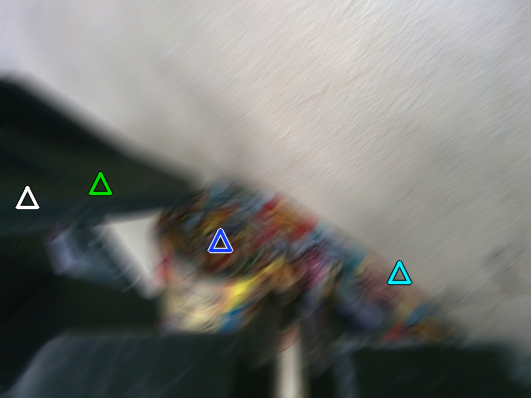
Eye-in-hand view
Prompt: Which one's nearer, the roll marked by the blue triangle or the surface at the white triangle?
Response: surface at the white triangle

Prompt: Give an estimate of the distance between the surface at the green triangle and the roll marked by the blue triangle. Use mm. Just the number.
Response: 46

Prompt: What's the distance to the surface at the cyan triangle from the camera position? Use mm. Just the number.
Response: 113

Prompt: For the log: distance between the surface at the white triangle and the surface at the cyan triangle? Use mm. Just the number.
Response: 114

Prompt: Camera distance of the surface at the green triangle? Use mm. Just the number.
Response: 121

